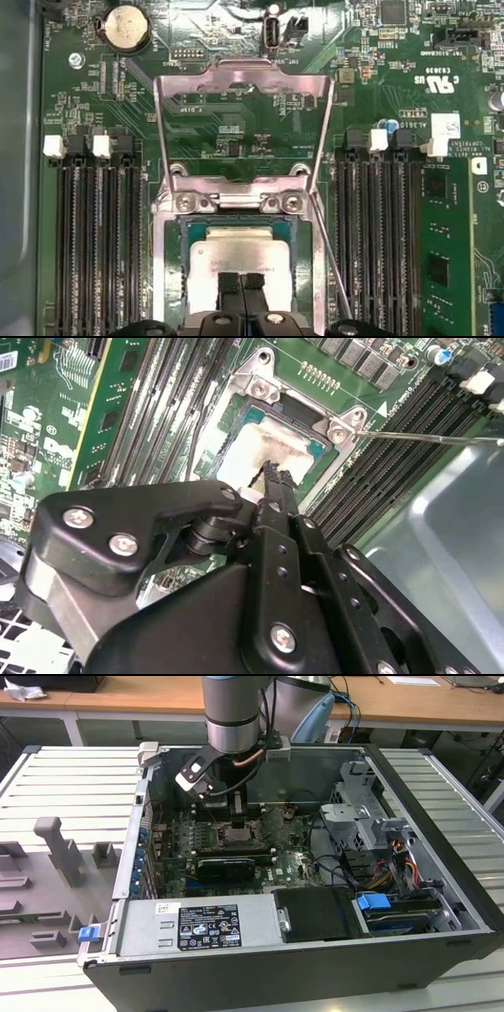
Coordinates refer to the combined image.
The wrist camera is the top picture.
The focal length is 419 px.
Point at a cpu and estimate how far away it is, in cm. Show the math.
Pixel: (236, 243)
Opposite edges: (188, 270), (289, 268)
Size in the image = sqrt((289 - 188)^2 + (270 - 268)^2) = 101 px
True size ≈ 4.3 cm
Depth = focal length * true size / size in the image = 419 * 4.3 / 101 = 17.8 cm
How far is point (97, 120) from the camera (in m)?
0.190
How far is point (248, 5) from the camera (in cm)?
19.3
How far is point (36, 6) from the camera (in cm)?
18.8
